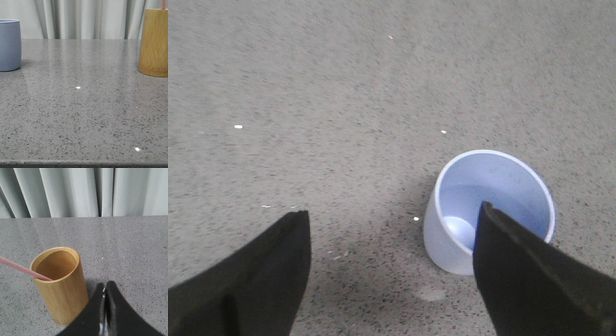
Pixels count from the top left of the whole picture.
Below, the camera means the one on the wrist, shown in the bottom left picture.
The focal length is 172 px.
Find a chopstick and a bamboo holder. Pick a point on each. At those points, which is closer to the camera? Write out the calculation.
Chopstick: at (20, 267), depth ≈ 22.6 cm
Bamboo holder: at (61, 285), depth ≈ 25.2 cm
Comparison: 22.6 < 25.2
Answer: chopstick
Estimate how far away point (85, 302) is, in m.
0.322
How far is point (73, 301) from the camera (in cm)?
28.4
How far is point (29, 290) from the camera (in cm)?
40.0
